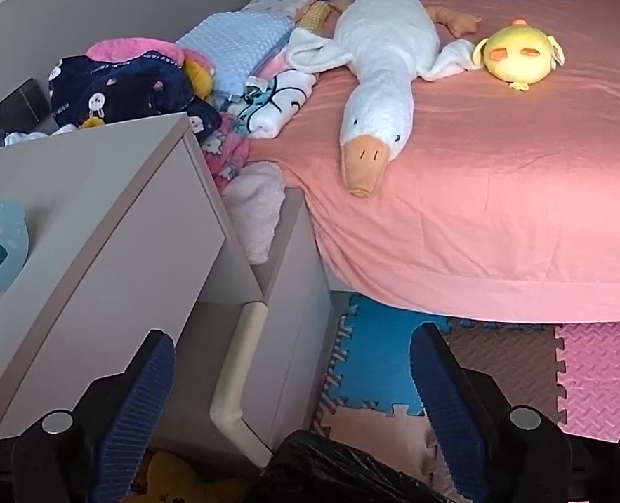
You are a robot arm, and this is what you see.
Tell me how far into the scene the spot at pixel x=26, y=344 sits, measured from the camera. 24.6 centimeters
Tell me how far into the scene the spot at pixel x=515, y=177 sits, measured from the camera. 70.9 centimeters
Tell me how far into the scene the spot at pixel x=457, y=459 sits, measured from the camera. 8.2 centimeters
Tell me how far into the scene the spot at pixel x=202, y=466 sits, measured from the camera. 79.0 centimeters
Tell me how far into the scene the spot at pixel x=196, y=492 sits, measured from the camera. 74.8 centimeters
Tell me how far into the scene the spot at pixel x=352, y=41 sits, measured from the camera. 94.4 centimeters
